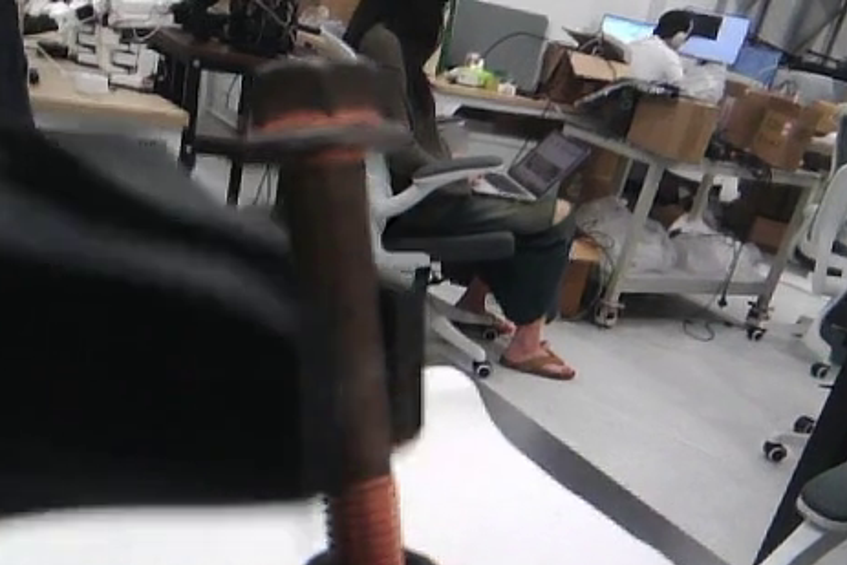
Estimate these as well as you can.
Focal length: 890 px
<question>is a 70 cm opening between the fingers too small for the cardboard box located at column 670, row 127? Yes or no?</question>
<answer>No.</answer>
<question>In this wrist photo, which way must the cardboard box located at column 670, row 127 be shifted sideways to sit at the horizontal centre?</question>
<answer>Left.</answer>
